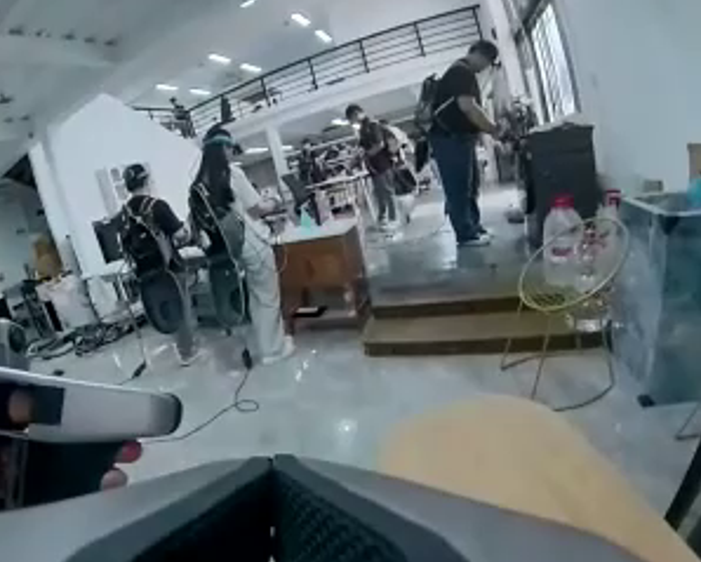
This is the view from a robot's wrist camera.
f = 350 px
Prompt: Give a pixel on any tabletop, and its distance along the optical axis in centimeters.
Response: (530, 471), 75 centimeters

